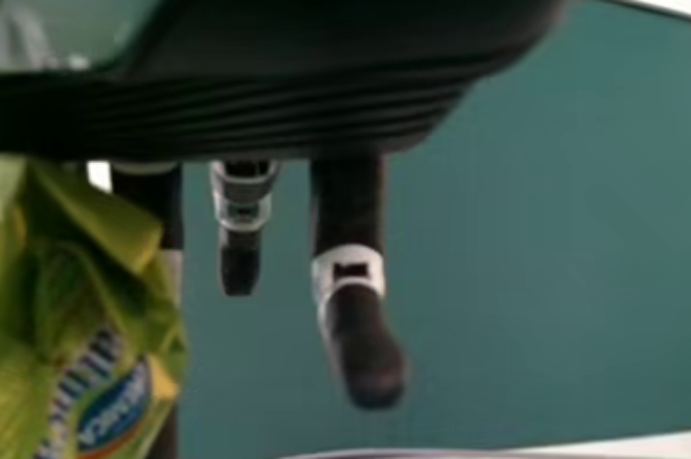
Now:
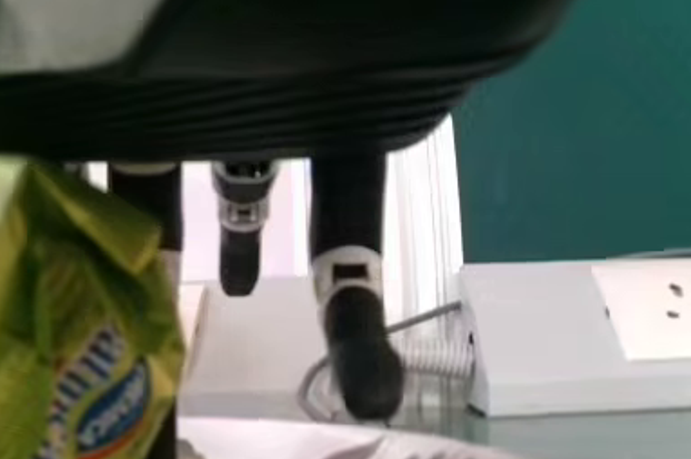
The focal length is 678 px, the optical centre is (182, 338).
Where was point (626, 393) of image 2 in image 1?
out of view
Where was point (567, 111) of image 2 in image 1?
[249, 316]
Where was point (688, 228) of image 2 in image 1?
[360, 429]
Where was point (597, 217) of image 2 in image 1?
[269, 419]
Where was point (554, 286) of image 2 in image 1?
out of view
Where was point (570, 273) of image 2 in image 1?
out of view
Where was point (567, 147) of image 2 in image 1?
[245, 351]
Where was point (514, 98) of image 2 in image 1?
[198, 302]
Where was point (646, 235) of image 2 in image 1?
[317, 436]
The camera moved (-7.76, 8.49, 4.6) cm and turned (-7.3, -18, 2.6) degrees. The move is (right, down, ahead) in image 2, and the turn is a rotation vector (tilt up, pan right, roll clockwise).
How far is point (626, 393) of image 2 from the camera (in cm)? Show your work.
Match in image 1: out of view, so can't triangulate
Estimated depth ≈ 36.7 cm
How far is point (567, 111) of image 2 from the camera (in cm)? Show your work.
Match in image 1: (249, 316)
Lens distortion: too large to triangulate
Estimated depth ≈ 47.5 cm
